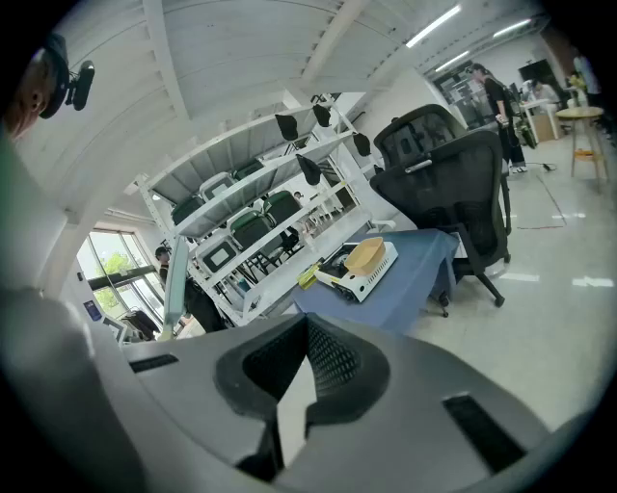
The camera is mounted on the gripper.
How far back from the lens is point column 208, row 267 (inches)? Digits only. 37.6
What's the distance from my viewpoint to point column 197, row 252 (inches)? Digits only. 36.6
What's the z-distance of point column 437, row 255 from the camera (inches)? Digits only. 18.3
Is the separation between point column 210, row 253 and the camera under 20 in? No.
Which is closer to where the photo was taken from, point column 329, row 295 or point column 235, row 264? point column 329, row 295
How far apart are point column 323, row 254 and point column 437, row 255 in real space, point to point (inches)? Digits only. 32.4
